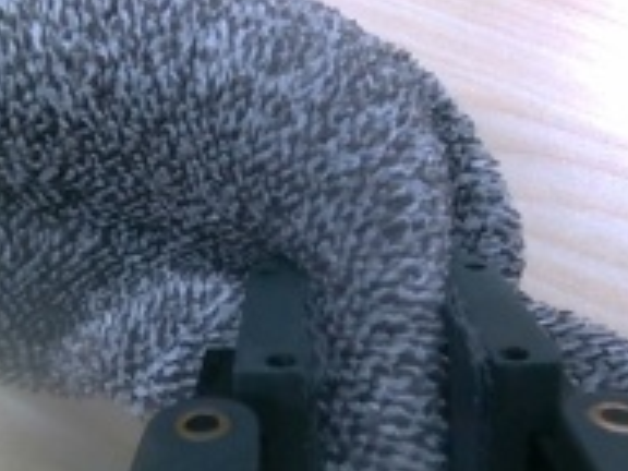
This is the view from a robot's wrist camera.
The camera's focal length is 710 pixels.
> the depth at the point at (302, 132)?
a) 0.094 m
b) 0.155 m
a)
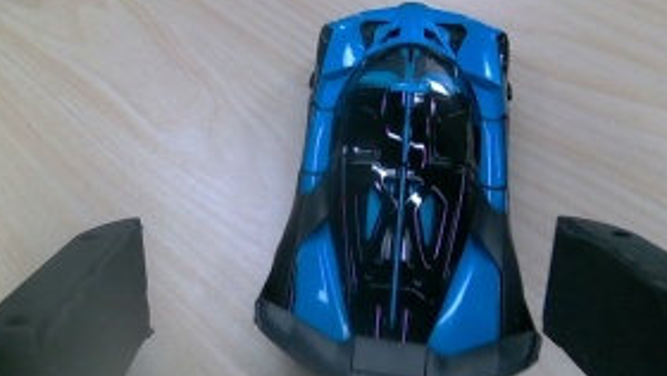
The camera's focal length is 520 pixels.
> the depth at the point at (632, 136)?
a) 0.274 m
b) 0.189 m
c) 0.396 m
b)
